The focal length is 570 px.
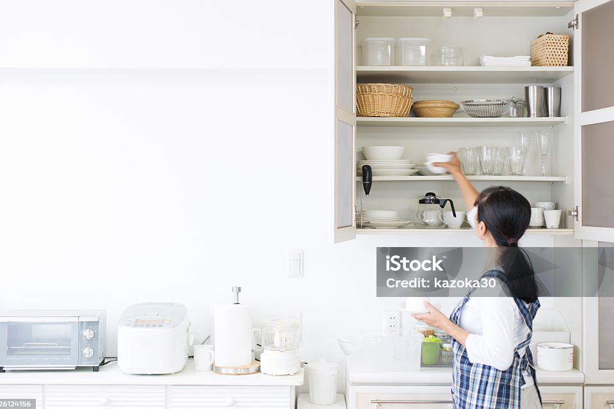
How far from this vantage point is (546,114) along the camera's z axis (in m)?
2.57

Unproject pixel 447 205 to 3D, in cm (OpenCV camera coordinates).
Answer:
(65, 0, 262)

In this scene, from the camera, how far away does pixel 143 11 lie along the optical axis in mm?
2624

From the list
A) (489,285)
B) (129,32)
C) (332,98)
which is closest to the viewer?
(489,285)

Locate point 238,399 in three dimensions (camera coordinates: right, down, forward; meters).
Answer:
(-0.29, 0.81, 2.37)

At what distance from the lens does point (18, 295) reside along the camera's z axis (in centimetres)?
276

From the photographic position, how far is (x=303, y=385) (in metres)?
2.73

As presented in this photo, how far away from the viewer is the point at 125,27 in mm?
2620

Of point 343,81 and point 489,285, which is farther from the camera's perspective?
point 343,81

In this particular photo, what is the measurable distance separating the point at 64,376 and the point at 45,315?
274 millimetres

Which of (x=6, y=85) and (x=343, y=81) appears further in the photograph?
(x=6, y=85)

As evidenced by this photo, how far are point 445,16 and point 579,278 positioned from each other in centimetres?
127

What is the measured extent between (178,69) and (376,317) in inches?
59.4

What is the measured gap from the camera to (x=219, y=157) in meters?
2.74

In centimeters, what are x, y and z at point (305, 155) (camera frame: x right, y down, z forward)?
(-1, -24, 274)

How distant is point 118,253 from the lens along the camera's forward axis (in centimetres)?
276

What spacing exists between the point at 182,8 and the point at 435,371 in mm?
1963

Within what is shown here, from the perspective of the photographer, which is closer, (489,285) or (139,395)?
(489,285)

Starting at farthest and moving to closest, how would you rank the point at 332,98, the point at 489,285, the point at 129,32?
the point at 129,32, the point at 332,98, the point at 489,285

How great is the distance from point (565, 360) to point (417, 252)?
79 centimetres

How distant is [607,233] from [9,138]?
8.96 ft

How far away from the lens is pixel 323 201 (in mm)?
2738

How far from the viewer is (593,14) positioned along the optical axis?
237 centimetres
